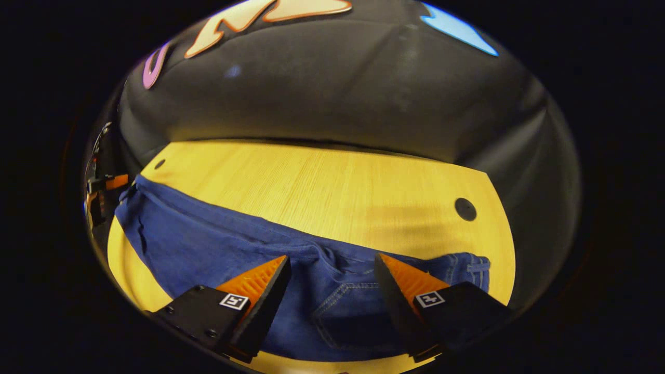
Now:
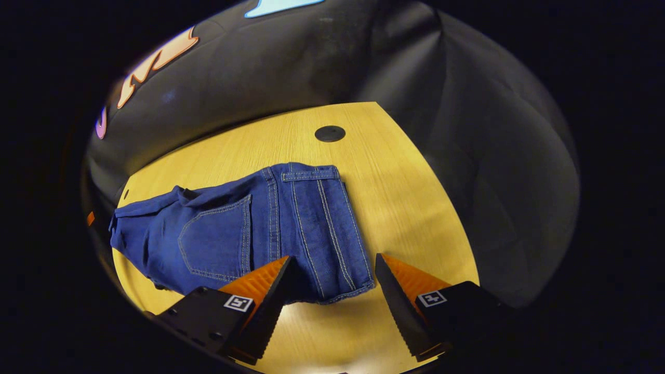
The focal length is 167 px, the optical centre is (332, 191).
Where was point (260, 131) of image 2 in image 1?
[394, 173]
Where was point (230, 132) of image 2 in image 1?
[348, 156]
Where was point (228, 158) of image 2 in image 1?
[359, 200]
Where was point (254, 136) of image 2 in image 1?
[389, 180]
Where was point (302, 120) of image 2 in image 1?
[436, 178]
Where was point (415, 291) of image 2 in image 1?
on the gripper
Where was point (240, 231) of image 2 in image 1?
hidden
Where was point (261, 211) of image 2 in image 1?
hidden
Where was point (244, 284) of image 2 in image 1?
on the gripper
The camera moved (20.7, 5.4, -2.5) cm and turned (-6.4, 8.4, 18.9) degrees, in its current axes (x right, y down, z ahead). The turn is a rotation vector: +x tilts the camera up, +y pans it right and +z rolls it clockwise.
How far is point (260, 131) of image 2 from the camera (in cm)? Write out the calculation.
Same point in image 1: (394, 173)
Lens distortion: too large to triangulate
Depth ≈ 32.0 cm
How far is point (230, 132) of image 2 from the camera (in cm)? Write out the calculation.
Same point in image 1: (348, 156)
Lens distortion: too large to triangulate
Depth ≈ 33.5 cm
